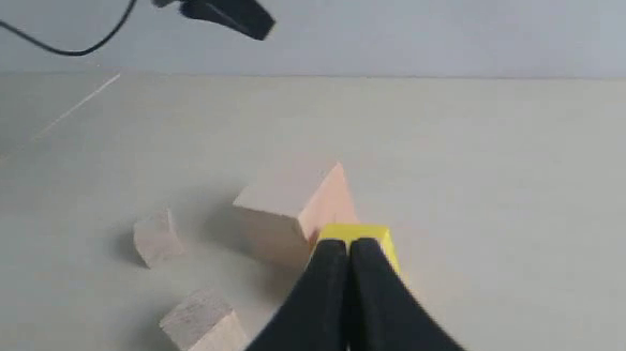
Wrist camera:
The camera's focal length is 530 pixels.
the small pale wood cube at 204,327 lateral offset - 11.1 cm to the left
the small pale wood cube at 204,327 distance along gripper axis - 25.1 cm
the small pale wood cube at 204,327 above/below tool axis (wrist cam) - 22.9 cm down
